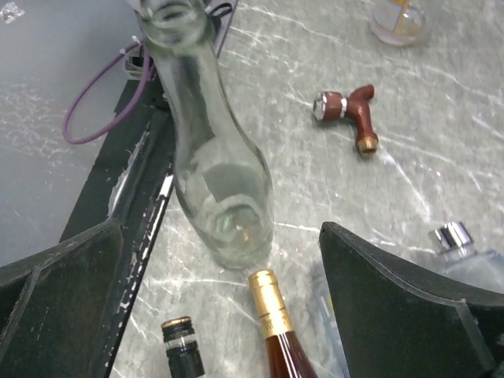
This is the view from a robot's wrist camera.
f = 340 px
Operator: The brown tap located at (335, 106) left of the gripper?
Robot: no
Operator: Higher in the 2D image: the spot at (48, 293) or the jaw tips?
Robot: the jaw tips
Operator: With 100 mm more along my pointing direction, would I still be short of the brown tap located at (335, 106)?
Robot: yes
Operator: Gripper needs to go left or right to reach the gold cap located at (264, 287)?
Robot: right
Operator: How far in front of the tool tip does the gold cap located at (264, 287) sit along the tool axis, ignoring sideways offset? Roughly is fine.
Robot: about 6 cm
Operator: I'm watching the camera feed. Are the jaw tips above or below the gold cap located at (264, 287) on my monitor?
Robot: above
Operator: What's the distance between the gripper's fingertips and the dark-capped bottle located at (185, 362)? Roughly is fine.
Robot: about 20 cm
